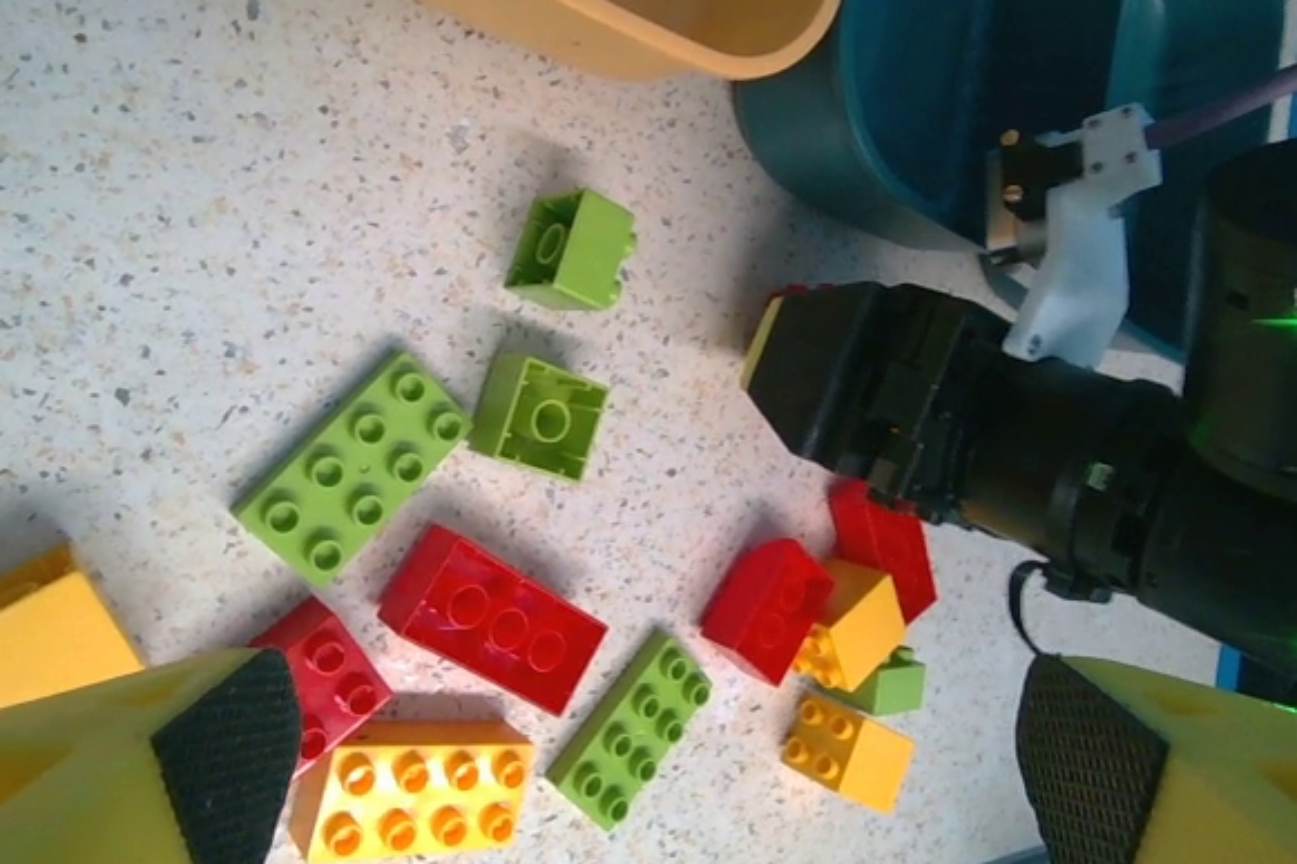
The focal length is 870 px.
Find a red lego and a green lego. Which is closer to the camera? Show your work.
Red lego: pixel (454, 601), depth ≈ 24.9 cm
Green lego: pixel (628, 735), depth ≈ 29.7 cm
Comparison: 24.9 < 29.7
Closer: red lego
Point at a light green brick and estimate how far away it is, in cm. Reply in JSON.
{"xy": [579, 240], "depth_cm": 25.3}
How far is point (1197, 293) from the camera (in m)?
0.183
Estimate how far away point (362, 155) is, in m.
0.246
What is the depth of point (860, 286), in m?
0.269
